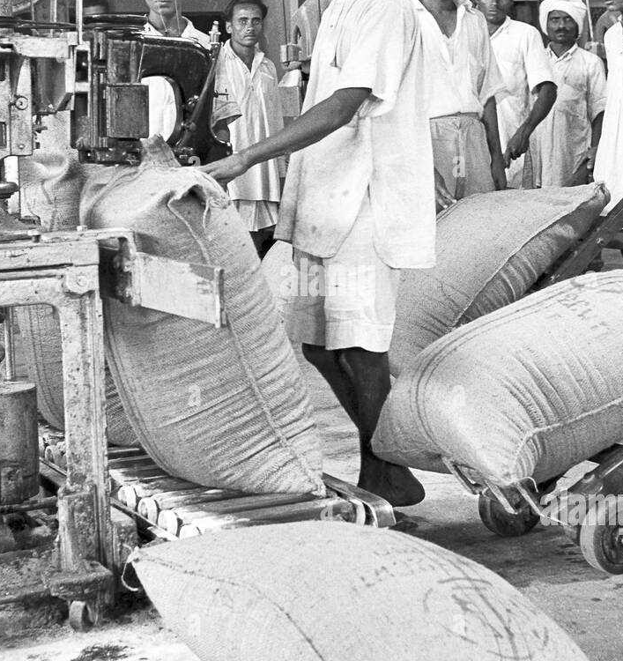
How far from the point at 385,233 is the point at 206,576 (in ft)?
4.25

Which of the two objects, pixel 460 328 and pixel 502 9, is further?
pixel 502 9

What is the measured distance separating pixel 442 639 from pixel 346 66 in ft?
5.44

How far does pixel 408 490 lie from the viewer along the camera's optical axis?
12.3 feet

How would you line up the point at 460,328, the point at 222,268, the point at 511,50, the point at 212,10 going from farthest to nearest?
1. the point at 212,10
2. the point at 511,50
3. the point at 460,328
4. the point at 222,268

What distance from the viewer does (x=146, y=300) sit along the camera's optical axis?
288cm

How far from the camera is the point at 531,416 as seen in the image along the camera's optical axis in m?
3.18

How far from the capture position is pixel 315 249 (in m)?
3.56

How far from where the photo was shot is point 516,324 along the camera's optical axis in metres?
3.34

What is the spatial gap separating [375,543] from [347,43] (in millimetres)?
1459

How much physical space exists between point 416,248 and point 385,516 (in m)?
0.69

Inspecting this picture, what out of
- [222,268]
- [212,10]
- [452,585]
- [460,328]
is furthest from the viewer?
[212,10]

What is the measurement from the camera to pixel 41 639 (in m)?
2.95

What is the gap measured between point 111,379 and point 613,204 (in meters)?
2.06

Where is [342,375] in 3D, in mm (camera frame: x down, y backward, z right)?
(114, -3701, 78)

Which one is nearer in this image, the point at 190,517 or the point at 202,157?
the point at 190,517

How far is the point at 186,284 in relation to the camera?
277cm

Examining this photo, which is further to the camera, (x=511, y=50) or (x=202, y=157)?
(x=511, y=50)

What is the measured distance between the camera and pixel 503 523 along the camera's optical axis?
3.60m

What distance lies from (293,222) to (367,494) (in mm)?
733

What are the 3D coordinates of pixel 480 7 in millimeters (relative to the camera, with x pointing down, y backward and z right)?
(-1526, -6922, 800)

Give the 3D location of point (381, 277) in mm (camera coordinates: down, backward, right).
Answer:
(-129, -3554, 171)

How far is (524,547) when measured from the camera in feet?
11.6
